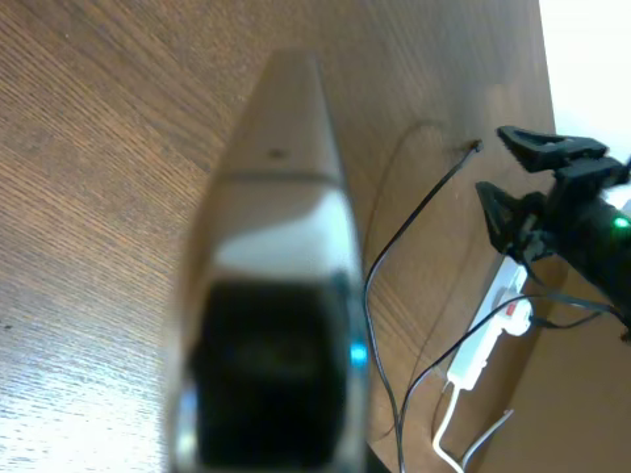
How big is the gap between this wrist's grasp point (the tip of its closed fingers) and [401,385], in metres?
0.459

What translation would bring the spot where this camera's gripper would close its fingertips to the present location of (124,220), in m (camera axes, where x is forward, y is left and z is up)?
(0.124, 0.095, 0.043)

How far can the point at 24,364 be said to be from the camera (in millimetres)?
201

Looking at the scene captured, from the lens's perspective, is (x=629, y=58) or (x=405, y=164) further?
(x=629, y=58)

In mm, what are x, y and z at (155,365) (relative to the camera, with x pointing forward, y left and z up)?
(256, 98, -79)

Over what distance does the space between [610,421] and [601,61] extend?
705mm

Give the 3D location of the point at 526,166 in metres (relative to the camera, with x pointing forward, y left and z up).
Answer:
(0.379, -0.183, 0.061)

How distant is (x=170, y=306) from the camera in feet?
0.813

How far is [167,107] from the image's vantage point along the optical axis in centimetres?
22.1

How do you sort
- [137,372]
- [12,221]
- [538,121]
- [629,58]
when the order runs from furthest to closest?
[538,121] → [629,58] → [137,372] → [12,221]

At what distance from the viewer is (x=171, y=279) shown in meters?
0.250

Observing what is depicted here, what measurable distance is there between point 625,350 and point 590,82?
626 millimetres

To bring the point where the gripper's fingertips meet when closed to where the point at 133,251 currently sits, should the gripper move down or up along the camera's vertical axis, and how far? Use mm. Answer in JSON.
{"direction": "up", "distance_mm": 26}

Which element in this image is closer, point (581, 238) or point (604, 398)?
point (581, 238)

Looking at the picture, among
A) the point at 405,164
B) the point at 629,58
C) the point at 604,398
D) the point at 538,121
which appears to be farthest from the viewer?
the point at 604,398

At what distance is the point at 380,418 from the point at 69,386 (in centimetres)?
37.1

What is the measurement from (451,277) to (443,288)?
0.019m

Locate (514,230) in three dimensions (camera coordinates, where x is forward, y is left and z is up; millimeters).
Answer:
(415, -190, 6)

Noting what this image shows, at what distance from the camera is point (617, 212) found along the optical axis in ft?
1.159

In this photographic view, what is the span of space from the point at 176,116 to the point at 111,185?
5.1 centimetres

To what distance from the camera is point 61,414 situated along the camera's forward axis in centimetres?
22.0

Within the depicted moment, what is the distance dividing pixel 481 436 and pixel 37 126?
0.914m

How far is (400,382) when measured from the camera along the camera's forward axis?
511 mm

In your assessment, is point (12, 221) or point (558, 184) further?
point (558, 184)

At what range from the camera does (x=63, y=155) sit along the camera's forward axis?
190 mm

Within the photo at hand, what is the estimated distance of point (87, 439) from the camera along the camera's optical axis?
235mm

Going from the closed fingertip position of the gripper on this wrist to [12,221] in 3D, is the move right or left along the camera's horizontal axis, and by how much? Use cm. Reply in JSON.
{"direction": "left", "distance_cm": 12.9}
